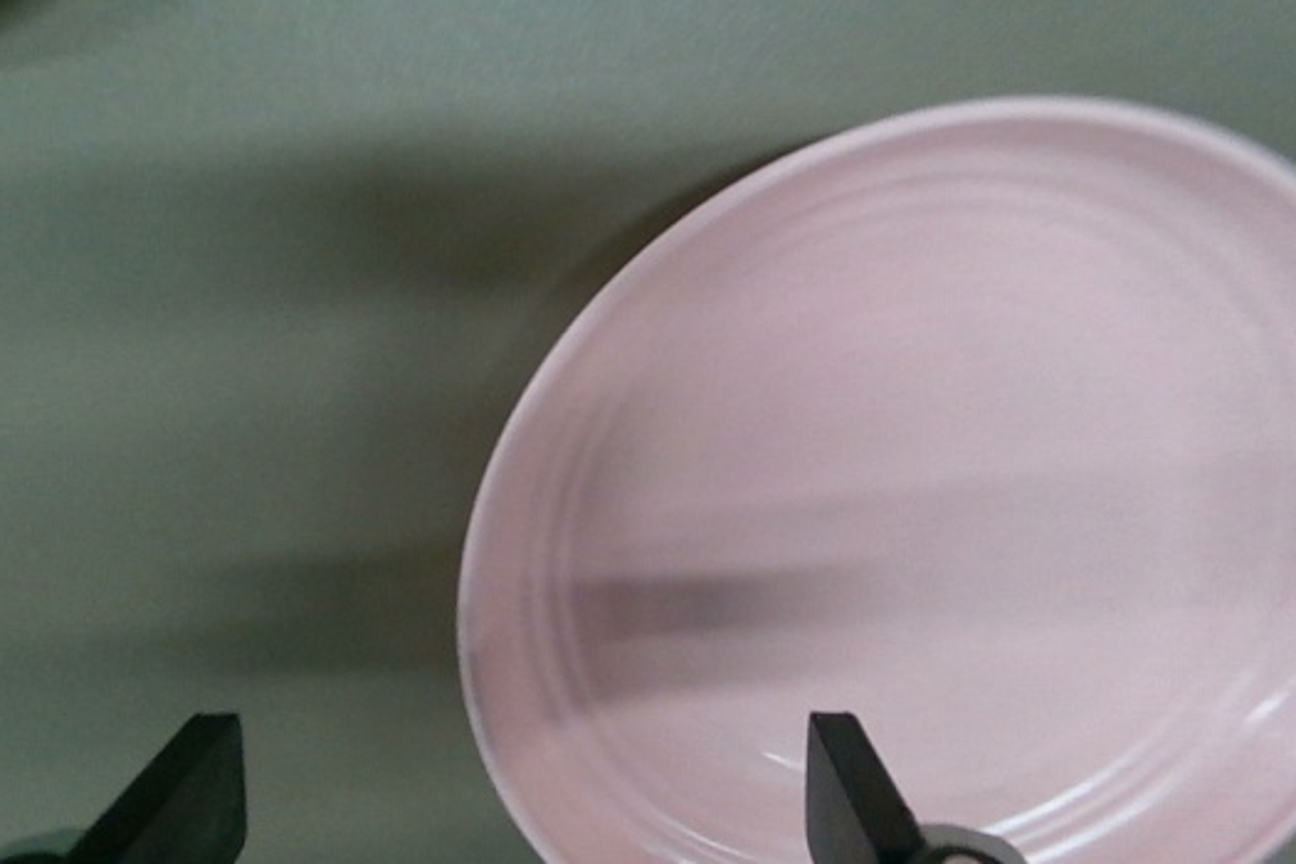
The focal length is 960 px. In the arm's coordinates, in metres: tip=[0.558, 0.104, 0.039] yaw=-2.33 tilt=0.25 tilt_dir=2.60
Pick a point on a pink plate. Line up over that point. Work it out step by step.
Pink plate: pixel (961, 438)
Where the gripper would land: (527, 632)
Offset right in the picture ≈ 0.091 m
Offset up in the picture ≈ 0.033 m
Picture right, in the arm's axes = (cos(yaw), sin(yaw)) = (cos(-2.33), sin(-2.33)) = (-0.688, -0.725)
Picture up, in the arm's axes = (-sin(yaw), cos(yaw)) = (0.725, -0.688)
Move = offset right × picture right + offset up × picture up = 0.091 × (-0.688, -0.725) + 0.033 × (0.725, -0.688) = (-0.039, -0.089) m
New position = tip + move = (0.558, 0.104) + (-0.039, -0.089) = (0.519, 0.015) m
Length of the move = √((-0.039)² + (-0.089)²) = 0.097 m
Lined up before moving (within 0.02 m)? 0.097 ≥ 0.02, so no
